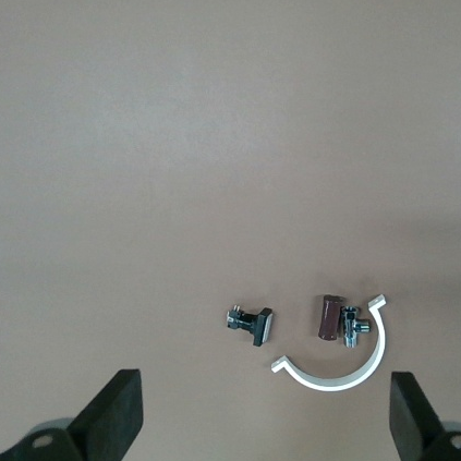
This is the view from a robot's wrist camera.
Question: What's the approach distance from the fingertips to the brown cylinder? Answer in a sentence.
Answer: The forward offset of the brown cylinder from the gripper's fingertips along the tool axis is 43.7 centimetres.

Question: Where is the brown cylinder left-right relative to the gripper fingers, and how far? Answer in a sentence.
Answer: The side offset from the fingertips to the brown cylinder works out to 6.5 centimetres to the right.

